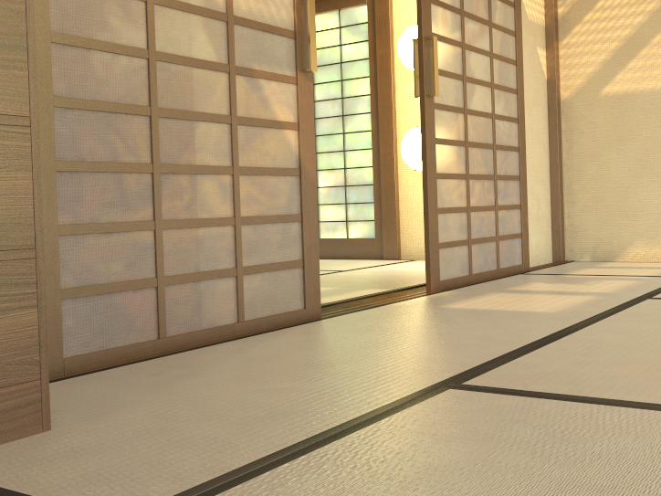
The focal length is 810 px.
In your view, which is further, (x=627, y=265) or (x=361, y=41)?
(x=361, y=41)

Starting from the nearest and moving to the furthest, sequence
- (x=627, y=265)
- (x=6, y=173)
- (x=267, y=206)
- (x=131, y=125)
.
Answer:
(x=6, y=173) < (x=131, y=125) < (x=267, y=206) < (x=627, y=265)

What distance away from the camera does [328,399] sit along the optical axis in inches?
74.2

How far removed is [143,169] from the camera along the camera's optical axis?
2554 mm

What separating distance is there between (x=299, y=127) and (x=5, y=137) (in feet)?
5.45

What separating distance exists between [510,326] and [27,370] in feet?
5.63

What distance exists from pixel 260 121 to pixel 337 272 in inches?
102

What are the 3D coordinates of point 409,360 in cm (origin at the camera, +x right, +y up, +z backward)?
(23, -32, -232)

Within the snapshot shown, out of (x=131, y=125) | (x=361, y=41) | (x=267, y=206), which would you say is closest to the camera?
(x=131, y=125)

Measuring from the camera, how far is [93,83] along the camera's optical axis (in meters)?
2.40

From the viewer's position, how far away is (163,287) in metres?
2.62

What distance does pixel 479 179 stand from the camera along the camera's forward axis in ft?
14.9

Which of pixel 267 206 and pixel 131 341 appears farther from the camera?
pixel 267 206

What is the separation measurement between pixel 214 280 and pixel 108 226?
1.61 feet

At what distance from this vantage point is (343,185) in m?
6.90

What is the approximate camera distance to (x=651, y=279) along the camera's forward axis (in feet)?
14.0

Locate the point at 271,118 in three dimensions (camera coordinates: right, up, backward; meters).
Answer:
(-0.22, 0.49, -3.06)

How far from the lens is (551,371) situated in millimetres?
2085

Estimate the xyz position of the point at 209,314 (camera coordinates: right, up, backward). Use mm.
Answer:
(-413, -227, -2801)

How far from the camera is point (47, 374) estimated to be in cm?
172

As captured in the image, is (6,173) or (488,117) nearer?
(6,173)

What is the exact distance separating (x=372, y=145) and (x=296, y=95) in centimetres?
354

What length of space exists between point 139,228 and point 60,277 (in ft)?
1.02
